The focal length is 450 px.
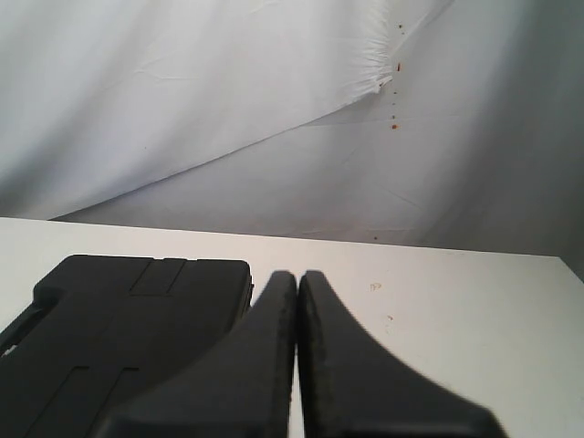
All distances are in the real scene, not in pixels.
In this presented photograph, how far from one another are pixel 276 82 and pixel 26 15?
18.05 inches

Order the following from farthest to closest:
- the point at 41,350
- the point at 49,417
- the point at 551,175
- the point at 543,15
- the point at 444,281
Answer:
the point at 551,175 → the point at 543,15 → the point at 444,281 → the point at 41,350 → the point at 49,417

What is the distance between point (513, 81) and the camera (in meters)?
0.839

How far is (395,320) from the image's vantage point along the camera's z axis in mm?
514

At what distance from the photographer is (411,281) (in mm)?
593

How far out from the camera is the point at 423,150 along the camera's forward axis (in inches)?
35.14

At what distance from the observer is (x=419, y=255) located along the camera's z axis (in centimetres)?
66.2

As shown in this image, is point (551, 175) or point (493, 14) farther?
point (551, 175)

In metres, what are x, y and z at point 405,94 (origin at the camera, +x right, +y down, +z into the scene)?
(0.217, -0.201, 0.858)

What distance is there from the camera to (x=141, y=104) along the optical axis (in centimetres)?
88.0

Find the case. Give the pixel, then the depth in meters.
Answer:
[119,319], 0.416 meters

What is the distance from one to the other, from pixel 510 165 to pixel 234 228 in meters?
0.578

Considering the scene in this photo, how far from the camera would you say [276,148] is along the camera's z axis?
2.970 ft

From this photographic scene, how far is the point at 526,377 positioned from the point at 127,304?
1.300 ft

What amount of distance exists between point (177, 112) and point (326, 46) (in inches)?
12.30

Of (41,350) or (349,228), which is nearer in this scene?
(41,350)

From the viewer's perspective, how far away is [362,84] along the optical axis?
2.738ft

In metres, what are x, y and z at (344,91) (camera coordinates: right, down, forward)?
(0.100, -0.204, 0.847)
